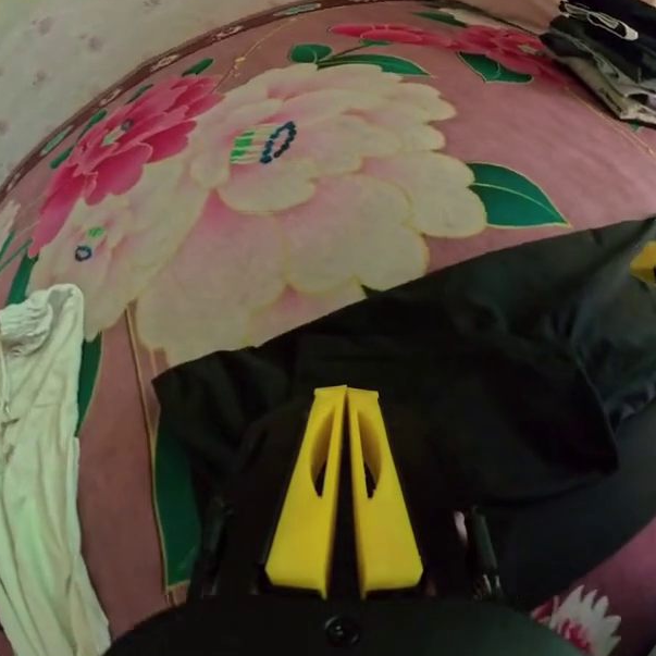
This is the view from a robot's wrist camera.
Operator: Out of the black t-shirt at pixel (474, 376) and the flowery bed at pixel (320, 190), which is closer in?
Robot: The black t-shirt
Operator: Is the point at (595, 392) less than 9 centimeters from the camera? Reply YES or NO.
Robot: NO
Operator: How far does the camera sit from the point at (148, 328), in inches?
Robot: 11.1 inches
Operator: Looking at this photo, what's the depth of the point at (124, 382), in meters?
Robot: 0.261 meters
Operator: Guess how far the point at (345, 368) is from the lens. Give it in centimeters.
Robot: 21.2 centimeters
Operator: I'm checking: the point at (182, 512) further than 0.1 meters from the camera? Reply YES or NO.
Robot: YES
